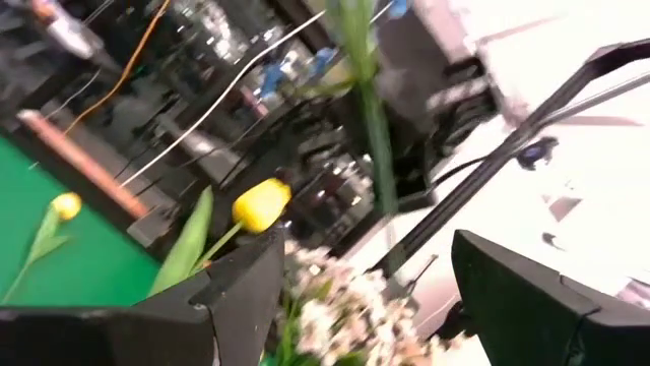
Determine the distance from the spot at (x=590, y=205) to the spot at (x=529, y=243).
A) 0.3 meters B) 1.2 meters C) 0.6 meters D) 2.4 meters
Answer:
C)
The spot at (x=529, y=243): more than 4.3 meters from the lens or not?
A) No B) Yes
Answer:
A)
By how much does the camera's distance to the spot at (x=231, y=36) exceed its distance to the spot at (x=60, y=264)?
A) 1.5 meters B) 2.6 meters
Answer:
B)
Is the spot at (x=405, y=129) less than 0.17 meters from the camera?
A) No B) Yes
Answer:
A)
Is the spot at (x=12, y=151) nearer to the camera than the spot at (x=590, y=205), or the other way round?
A) the spot at (x=12, y=151) B) the spot at (x=590, y=205)
Answer:
A)
How far away from the viewer does the spot at (x=550, y=254) sit?
A) 1.5 meters B) 3.0 meters C) 5.9 meters D) 0.8 meters
Answer:
B)
Checking: how far is the spot at (x=405, y=129) from the spot at (x=550, y=254)?
A) 1.9 meters B) 1.0 meters C) 3.4 meters
Answer:
C)
